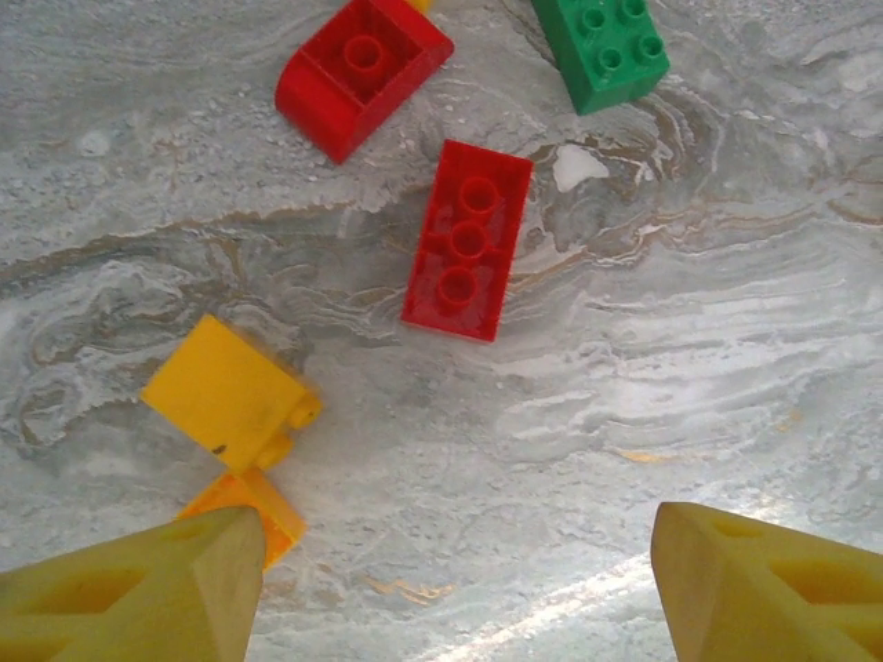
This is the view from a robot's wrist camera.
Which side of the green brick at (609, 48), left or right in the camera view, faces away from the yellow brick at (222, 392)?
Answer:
right
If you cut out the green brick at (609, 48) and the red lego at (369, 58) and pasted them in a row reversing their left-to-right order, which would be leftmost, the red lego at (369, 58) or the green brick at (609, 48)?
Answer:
the green brick
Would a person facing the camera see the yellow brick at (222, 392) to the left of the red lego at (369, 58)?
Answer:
no
